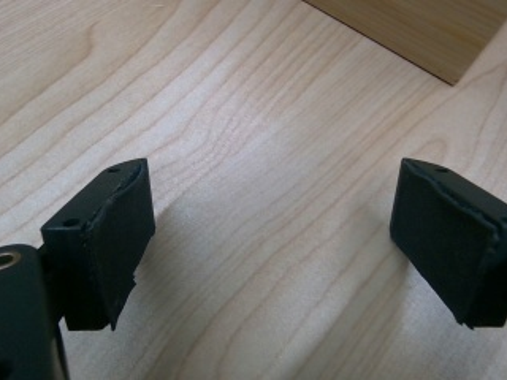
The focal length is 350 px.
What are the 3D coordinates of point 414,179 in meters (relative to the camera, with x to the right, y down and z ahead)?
(0.039, -0.002, 0.084)

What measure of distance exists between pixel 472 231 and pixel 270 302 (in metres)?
0.052

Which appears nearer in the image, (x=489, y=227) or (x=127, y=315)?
(x=489, y=227)

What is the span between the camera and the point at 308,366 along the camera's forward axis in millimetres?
87

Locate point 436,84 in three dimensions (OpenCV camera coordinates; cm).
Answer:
(6.8, -3.9, 12.8)

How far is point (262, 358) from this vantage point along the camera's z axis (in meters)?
0.087

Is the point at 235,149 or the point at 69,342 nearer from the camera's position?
the point at 69,342

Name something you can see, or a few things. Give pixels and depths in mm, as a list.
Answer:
- box [421,32]: 120 mm

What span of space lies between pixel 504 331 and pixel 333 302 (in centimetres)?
4.5

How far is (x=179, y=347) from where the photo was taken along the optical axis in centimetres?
8.8

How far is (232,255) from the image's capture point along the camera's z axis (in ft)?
0.324

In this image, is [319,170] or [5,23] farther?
[5,23]

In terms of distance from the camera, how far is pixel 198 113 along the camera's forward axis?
0.394 feet

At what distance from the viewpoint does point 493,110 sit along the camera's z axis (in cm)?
12.3

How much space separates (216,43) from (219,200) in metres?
0.067

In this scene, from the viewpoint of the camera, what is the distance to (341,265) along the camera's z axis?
0.098 meters

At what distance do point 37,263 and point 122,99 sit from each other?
77 mm

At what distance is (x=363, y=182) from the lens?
110 mm
